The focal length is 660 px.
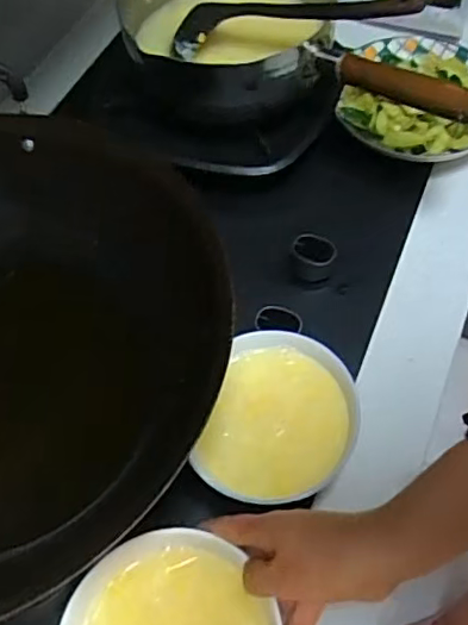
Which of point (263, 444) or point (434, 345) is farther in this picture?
point (434, 345)

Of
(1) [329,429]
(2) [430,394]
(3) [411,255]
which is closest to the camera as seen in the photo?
(1) [329,429]

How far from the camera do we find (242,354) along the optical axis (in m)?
0.557

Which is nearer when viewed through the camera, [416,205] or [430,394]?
[430,394]

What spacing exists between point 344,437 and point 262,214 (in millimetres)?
255

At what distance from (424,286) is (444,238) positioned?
64 mm

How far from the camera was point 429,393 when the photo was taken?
1.958 ft

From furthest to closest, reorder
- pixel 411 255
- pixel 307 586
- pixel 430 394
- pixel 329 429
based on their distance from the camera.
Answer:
pixel 411 255, pixel 430 394, pixel 329 429, pixel 307 586

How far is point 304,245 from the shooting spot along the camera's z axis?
0.637 m

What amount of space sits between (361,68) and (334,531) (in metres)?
0.403

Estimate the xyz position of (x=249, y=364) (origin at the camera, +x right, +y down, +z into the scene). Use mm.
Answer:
(13, 43, 552)

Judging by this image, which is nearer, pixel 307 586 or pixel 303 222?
pixel 307 586

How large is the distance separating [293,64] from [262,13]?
65mm

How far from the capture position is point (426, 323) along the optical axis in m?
0.637

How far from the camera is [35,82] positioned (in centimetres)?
109.9

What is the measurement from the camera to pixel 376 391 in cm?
59.4

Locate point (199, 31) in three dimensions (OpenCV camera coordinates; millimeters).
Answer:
(-35, -290, 674)

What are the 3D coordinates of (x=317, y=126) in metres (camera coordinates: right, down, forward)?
(0.089, -0.197, 0.692)

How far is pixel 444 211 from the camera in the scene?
698 millimetres

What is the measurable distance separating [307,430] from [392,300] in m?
0.189

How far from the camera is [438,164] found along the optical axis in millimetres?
721

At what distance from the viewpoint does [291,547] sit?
415mm

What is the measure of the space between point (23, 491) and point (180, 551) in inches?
4.80
